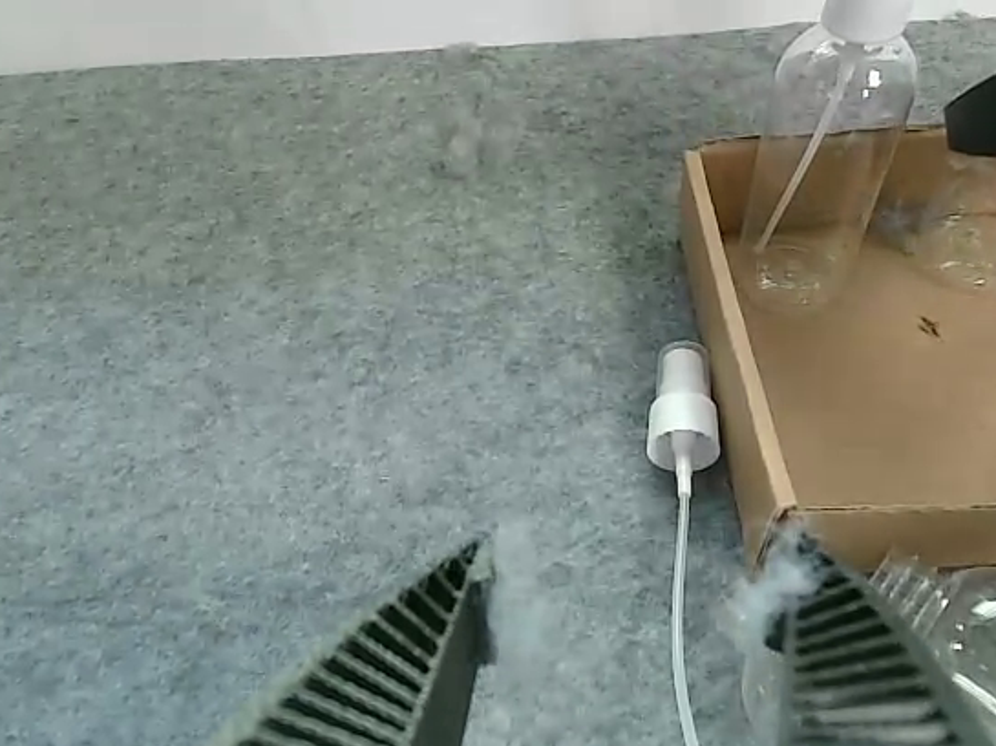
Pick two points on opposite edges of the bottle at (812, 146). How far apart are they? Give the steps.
Real size ≈ 4.0 cm
Endpoints: (762, 135), (889, 164)
Size in pixels = √((889 - 762)² + (164 - 135)²) = 130 px
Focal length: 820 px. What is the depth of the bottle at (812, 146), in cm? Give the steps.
Distance = focal length × real size / size in pixels = 820 × 4.0 / 130 = 25.2 cm
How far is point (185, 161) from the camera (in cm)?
36.7
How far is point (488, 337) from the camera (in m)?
0.303
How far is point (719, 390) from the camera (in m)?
0.266
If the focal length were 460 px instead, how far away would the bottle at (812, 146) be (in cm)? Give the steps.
Distance = focal length × real size / size in pixels = 460 × 4.0 / 130 = 14.2 cm
